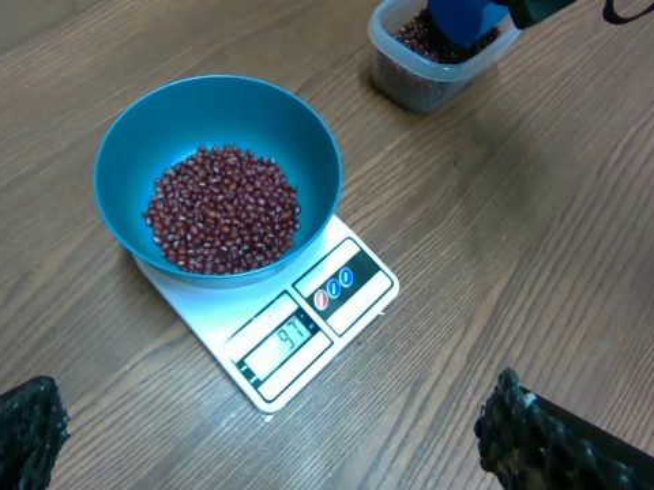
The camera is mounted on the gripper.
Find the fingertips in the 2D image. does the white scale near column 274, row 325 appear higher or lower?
In the 2D image, the white scale near column 274, row 325 appears higher than the fingertips.
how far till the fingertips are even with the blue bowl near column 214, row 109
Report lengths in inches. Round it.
12 in or so.
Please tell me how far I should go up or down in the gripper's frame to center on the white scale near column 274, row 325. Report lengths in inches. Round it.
The gripper should go 5 in down.
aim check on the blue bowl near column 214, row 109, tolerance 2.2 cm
No
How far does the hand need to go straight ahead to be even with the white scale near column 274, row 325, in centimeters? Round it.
Around 21 cm to go.
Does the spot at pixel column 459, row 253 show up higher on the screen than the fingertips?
Yes.
